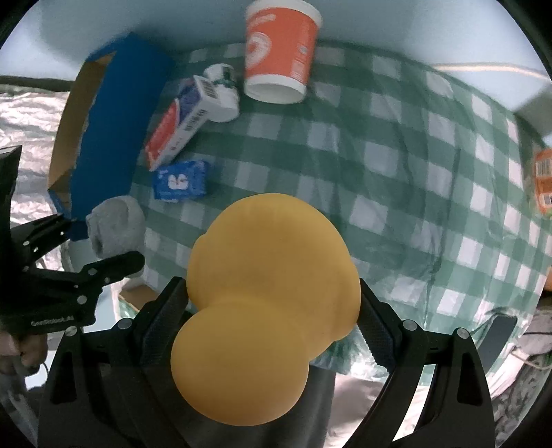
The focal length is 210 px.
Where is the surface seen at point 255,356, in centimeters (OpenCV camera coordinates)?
(-0.5, 4.3, 6.2)

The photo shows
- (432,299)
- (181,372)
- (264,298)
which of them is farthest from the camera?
(432,299)

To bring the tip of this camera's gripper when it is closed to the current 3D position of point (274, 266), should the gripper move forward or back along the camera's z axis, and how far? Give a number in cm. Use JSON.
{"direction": "back", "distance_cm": 4.3}

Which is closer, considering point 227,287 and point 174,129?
point 227,287

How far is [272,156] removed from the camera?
8.60 inches

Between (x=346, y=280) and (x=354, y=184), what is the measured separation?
0.13 meters

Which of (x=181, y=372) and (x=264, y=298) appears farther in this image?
(x=264, y=298)

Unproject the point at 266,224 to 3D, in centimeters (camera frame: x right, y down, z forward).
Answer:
(-0.2, -0.1, 8.9)

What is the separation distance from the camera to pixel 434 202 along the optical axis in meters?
0.16

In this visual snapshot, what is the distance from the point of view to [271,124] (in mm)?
217

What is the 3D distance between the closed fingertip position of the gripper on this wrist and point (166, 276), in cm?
23.9

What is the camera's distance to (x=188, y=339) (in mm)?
67

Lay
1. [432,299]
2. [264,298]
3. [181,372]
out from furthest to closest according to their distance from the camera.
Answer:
1. [432,299]
2. [264,298]
3. [181,372]

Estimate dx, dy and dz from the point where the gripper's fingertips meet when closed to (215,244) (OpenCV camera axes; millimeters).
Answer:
(-26, -29, -34)

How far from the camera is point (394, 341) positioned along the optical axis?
0.202 ft

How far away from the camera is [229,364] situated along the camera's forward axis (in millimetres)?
60

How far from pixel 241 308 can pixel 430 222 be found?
18.6cm

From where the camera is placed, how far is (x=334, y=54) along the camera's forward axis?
0.18 m

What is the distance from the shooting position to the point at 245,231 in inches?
3.57

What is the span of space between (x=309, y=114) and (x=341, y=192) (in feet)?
0.30

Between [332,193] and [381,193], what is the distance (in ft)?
0.16

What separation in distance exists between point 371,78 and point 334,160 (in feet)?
0.35

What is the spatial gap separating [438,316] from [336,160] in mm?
197

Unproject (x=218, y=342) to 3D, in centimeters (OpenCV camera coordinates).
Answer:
(-1.8, 4.0, 6.4)

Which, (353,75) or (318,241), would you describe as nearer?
(318,241)

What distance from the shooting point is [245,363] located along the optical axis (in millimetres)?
61

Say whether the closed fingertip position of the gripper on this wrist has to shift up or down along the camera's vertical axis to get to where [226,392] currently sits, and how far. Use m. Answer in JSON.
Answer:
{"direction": "down", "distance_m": 0.021}
